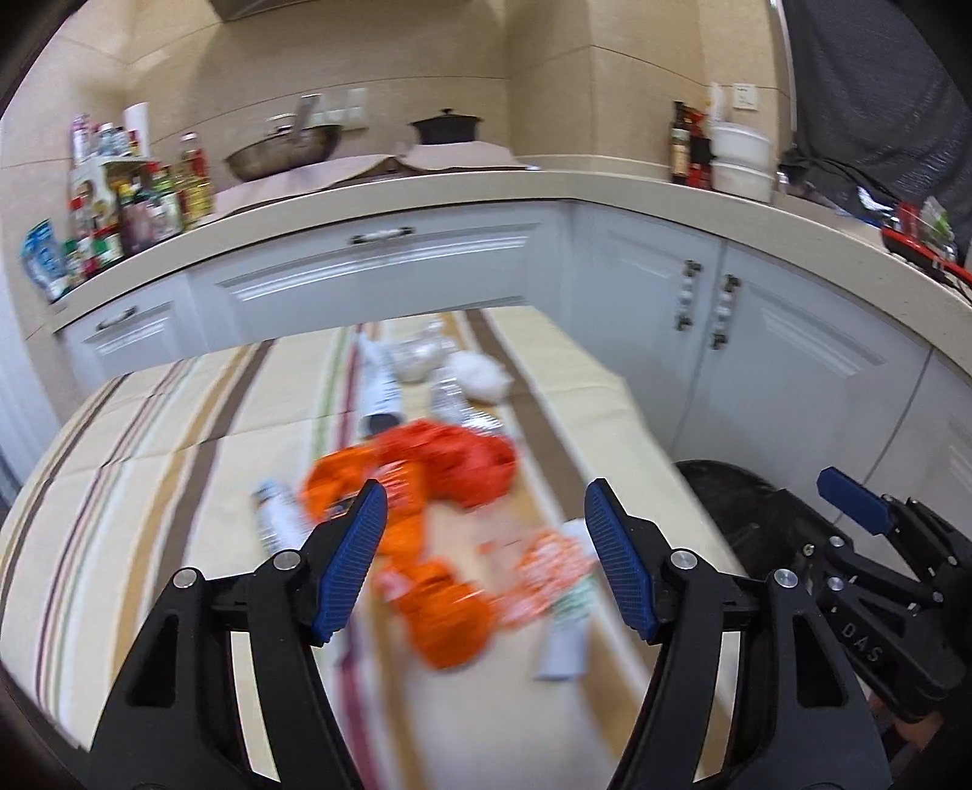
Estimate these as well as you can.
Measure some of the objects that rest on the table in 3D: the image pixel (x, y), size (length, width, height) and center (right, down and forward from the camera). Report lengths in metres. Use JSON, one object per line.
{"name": "orange plastic bag", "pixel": [449, 621], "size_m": [0.052, 0.038, 0.035], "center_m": [-0.020, 0.100, 0.150]}

